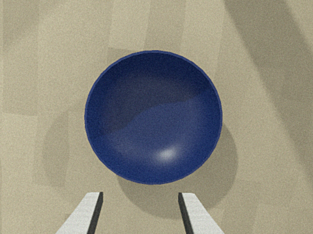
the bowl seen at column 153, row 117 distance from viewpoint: 40 cm
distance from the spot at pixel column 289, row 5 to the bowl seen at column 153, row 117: 24 cm
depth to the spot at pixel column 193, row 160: 38 cm
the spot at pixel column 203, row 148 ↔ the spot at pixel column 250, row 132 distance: 9 cm
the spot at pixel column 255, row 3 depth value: 38 cm
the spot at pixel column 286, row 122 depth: 41 cm
